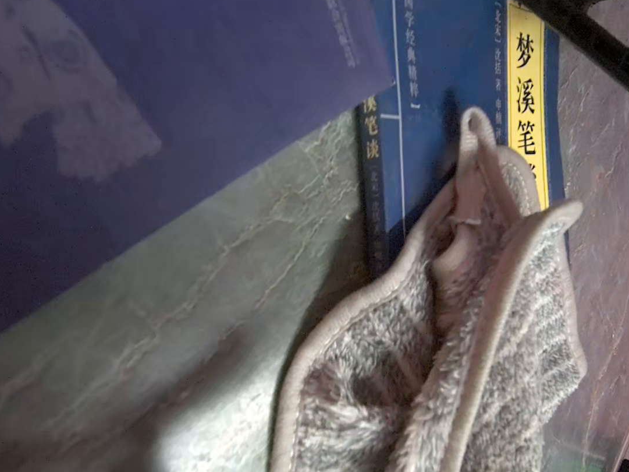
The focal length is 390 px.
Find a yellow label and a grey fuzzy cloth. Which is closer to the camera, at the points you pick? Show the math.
Yellow label: at (524, 24), depth: about 18.0 cm
Grey fuzzy cloth: at (431, 376), depth: about 13.0 cm
Depths: 13.0 < 18.0
Closer to the camera: grey fuzzy cloth
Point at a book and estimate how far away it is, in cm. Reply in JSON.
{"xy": [35, 90], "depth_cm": 7.4}
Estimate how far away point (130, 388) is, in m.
0.097
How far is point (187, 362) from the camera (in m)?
0.105
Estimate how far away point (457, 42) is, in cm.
15.0
